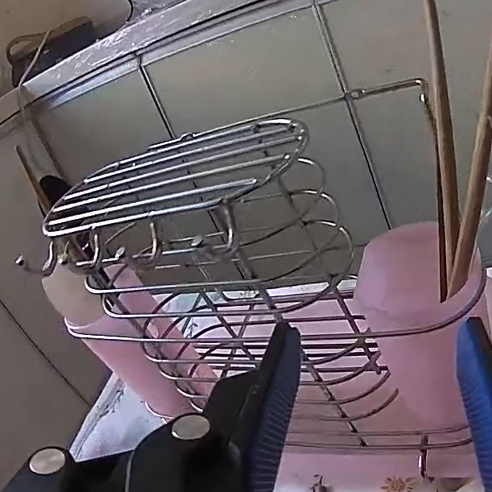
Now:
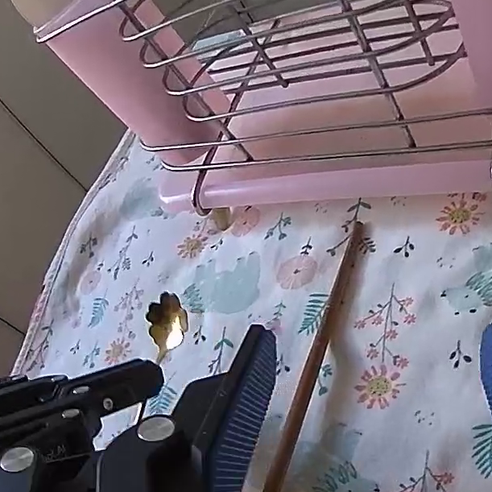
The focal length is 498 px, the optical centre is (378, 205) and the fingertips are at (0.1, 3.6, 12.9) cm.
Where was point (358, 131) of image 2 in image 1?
[323, 432]
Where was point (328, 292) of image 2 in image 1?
out of view
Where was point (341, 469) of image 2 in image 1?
out of view
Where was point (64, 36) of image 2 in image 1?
[99, 342]
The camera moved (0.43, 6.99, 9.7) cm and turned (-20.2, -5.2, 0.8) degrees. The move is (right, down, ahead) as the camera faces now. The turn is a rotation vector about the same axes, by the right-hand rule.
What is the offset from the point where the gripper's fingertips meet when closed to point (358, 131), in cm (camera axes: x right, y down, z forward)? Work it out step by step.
Match in image 1: (323, 432)
Lens distortion: too large to triangulate
Estimated depth ~ 25.0 cm
Right of the camera = (x - centre x) * depth / focal length = (358 - 378) * 25.0 / 498 = -1.0 cm
Down from the camera = (y - centre y) * depth / focal length = (131 - 205) * 25.0 / 498 = -3.7 cm
From the fingertips = (right, down, depth) - fingertips = (-1.0, -3.7, 25.0) - (0.1, 3.6, 12.9) = (-1.1, -7.3, 12.1) cm
Between the fingers? no
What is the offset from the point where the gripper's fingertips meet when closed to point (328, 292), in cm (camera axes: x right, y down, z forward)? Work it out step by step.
Match in image 1: out of view, so can't triangulate
Estimated depth ~ 24.4 cm
Right of the camera = (x - centre x) * depth / focal length = (328 - 378) * 24.4 / 498 = -2.4 cm
Down from the camera = (y - centre y) * depth / focal length = (292 - 205) * 24.4 / 498 = 4.3 cm
From the fingertips = (right, down, depth) - fingertips = (-2.4, 4.3, 24.4) - (0.1, 3.6, 12.9) = (-2.5, 0.7, 11.5) cm
Between the fingers? no
